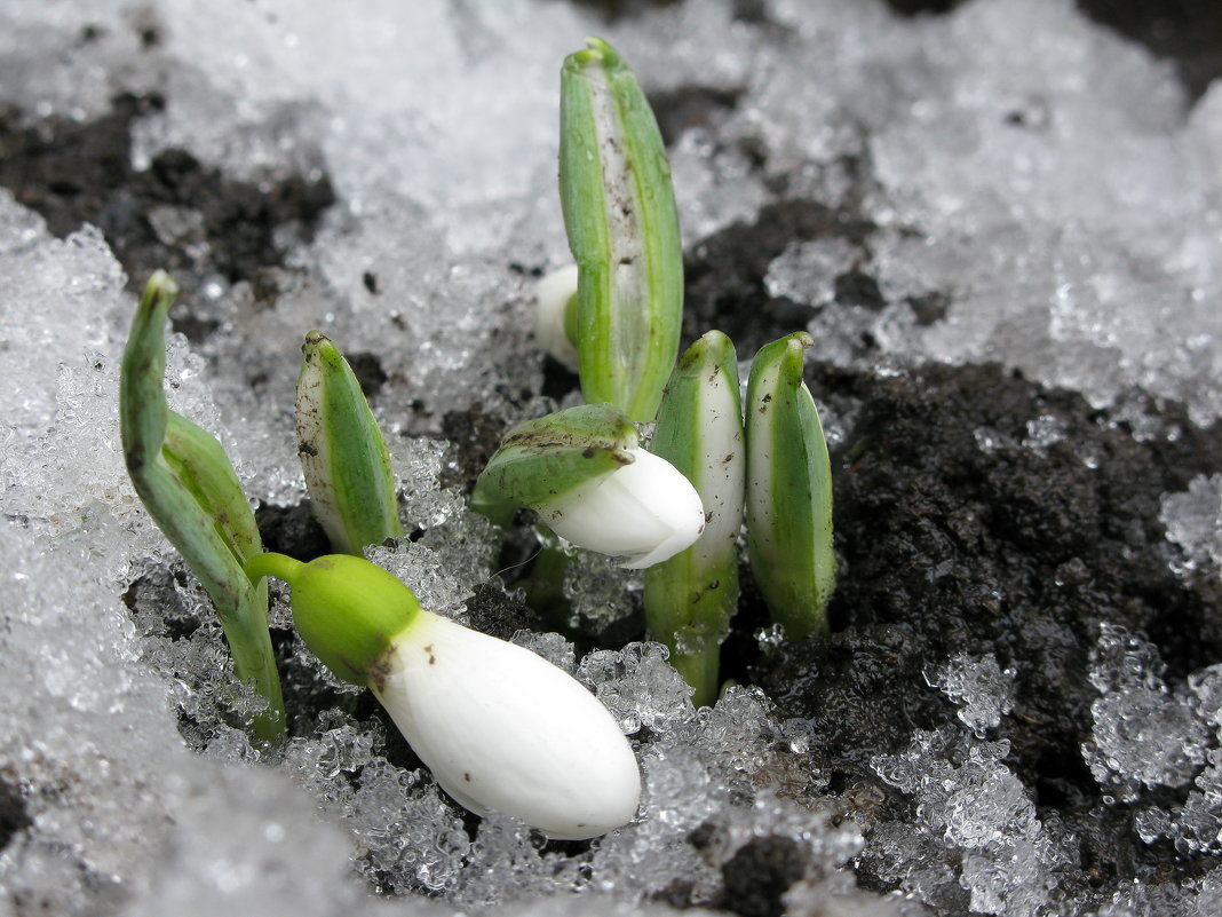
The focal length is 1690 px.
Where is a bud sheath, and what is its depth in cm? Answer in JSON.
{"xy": [618, 232], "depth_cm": 12.3}
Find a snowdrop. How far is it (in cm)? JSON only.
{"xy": [466, 701], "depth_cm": 10.5}
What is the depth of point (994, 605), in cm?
12.6
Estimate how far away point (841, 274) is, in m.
0.157
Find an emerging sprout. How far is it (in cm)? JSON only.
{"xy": [196, 502], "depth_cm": 10.7}
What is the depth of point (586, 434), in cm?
10.8
